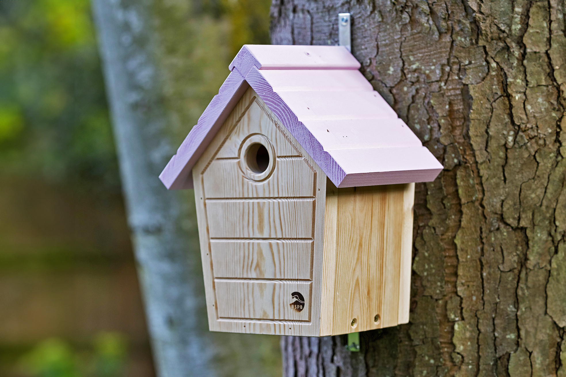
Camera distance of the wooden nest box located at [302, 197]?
Around 79.7 centimeters.

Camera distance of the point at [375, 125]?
Around 83.2 centimeters.

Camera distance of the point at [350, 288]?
Around 81.5 centimeters.

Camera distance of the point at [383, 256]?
Around 84.1 centimeters.

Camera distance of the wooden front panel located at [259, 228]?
Around 82.9 centimeters.

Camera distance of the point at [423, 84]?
Around 87.6 centimeters.

